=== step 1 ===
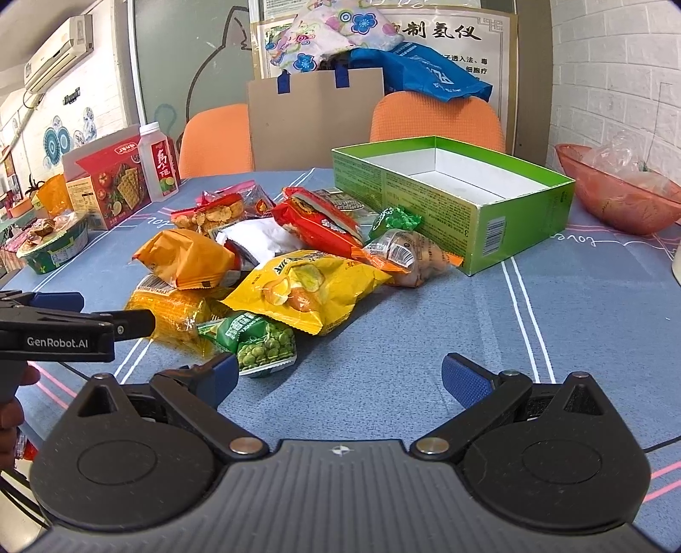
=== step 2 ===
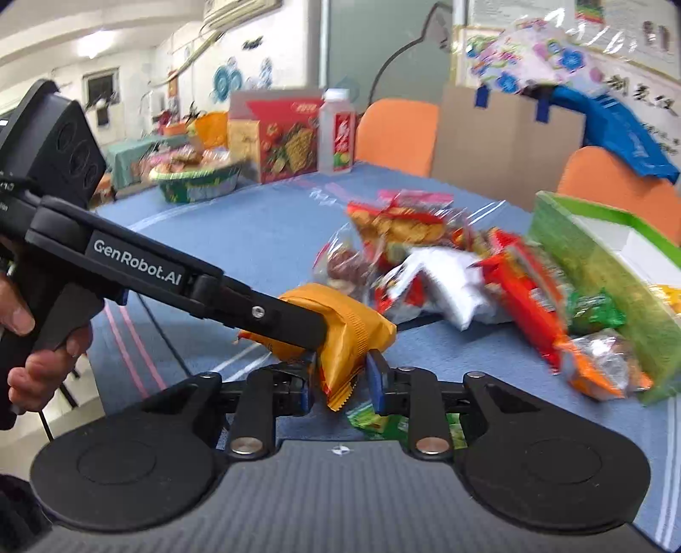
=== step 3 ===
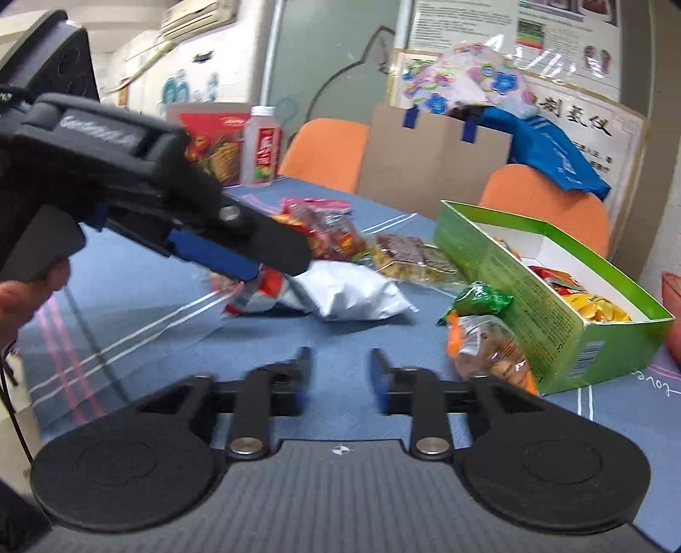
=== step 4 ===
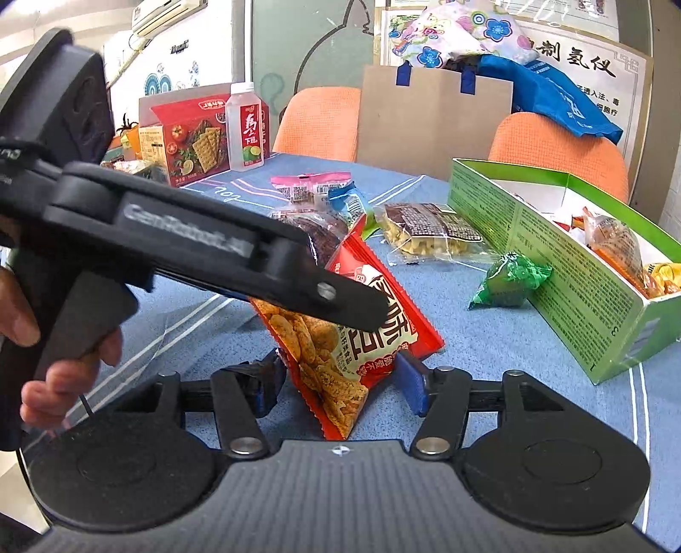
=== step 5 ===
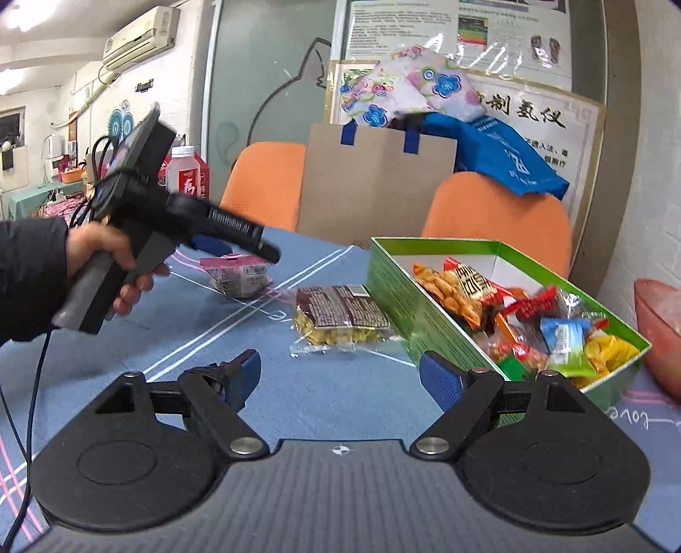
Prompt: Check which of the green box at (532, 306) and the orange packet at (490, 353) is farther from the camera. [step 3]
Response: The green box

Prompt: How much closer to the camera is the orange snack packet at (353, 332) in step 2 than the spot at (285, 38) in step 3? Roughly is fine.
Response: 111 centimeters

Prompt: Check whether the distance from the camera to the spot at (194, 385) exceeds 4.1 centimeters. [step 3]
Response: Yes

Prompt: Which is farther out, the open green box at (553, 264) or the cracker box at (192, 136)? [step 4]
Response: The cracker box

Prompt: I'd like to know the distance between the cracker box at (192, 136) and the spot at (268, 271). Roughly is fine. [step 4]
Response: Roughly 48 centimeters

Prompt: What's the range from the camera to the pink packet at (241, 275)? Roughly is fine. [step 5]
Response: Roughly 32 centimeters

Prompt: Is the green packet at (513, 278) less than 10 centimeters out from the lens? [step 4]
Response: No

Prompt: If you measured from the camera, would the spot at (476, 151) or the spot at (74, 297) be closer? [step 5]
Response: The spot at (74, 297)

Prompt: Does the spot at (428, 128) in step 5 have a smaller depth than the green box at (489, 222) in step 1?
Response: No

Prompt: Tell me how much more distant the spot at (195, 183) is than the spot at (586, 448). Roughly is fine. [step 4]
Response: Roughly 42 centimeters

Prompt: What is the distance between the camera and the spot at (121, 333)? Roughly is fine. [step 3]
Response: Roughly 19 centimeters

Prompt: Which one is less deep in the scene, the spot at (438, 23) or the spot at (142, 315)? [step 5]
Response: The spot at (142, 315)

